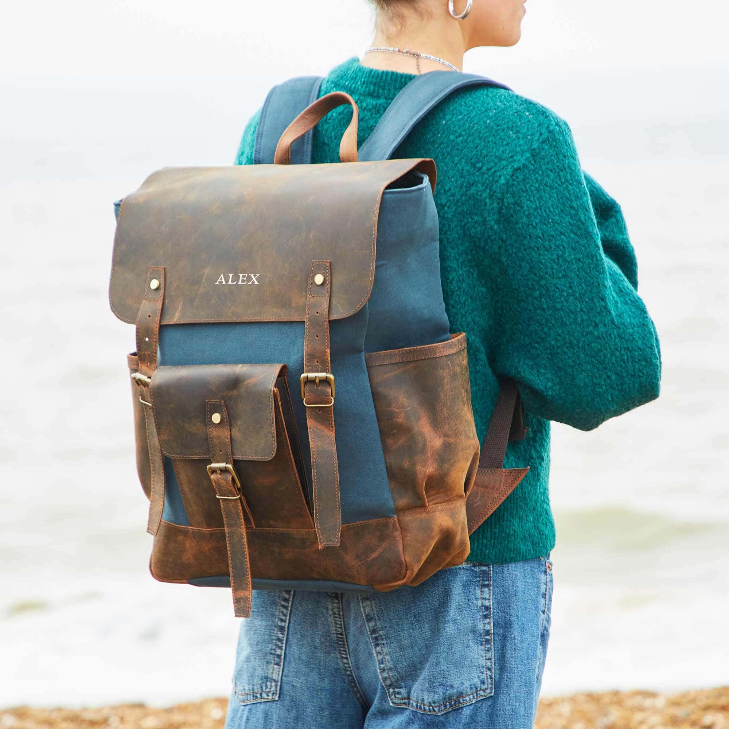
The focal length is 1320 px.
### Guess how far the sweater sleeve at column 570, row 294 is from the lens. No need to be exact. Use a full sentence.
Measured from the camera, the sweater sleeve at column 570, row 294 is 140 centimeters away.

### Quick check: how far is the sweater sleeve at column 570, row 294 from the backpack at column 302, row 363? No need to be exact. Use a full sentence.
A string stretched from the sweater sleeve at column 570, row 294 to the backpack at column 302, row 363 would measure 29 centimeters.

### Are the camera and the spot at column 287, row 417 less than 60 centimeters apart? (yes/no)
No.

